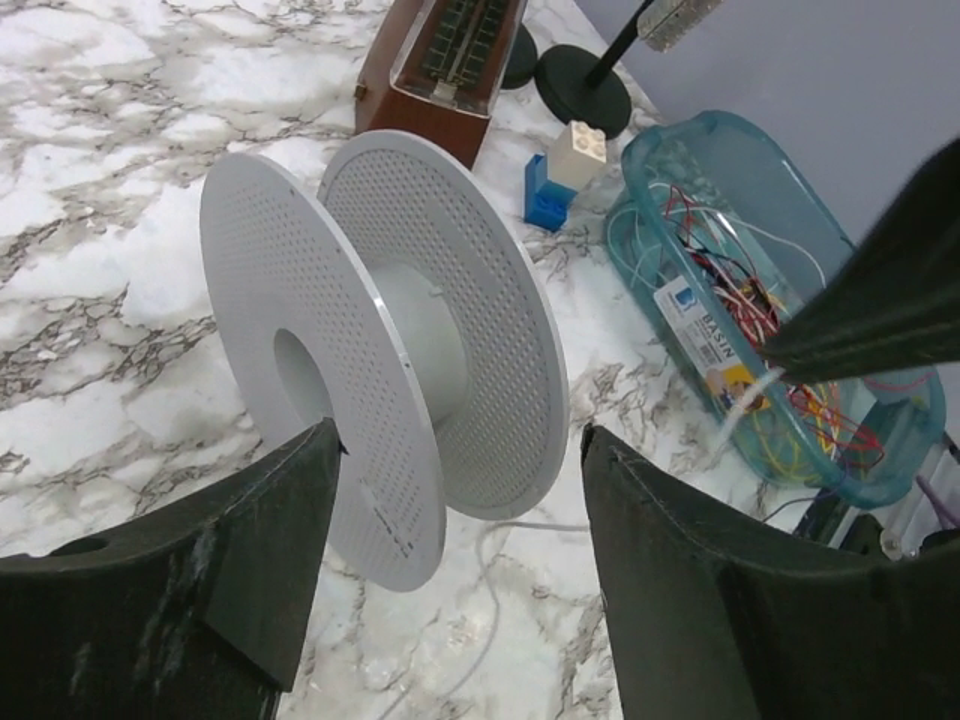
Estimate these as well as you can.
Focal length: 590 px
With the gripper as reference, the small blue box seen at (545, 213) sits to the right.
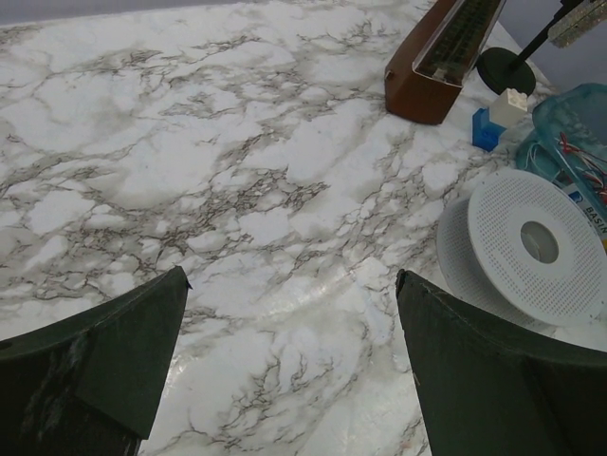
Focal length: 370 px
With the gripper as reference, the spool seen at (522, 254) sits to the right.
